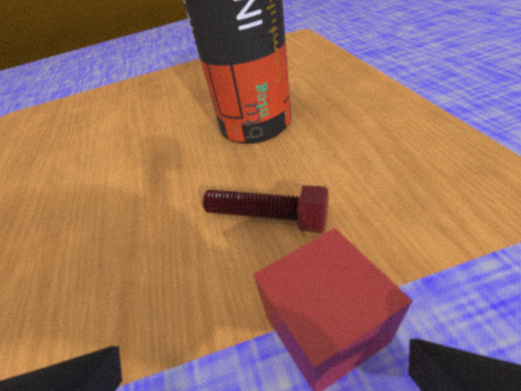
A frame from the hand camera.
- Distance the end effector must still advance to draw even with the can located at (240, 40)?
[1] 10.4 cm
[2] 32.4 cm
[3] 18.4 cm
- 1
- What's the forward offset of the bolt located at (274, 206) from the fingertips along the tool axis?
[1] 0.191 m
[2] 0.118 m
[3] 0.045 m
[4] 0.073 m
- 4
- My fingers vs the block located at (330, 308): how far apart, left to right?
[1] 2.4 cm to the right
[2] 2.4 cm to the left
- 1
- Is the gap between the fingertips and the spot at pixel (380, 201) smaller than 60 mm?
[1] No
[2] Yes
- 1
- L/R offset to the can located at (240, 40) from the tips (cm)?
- 1.4 cm to the left.
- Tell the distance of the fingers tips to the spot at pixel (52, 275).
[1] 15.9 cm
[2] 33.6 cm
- 1
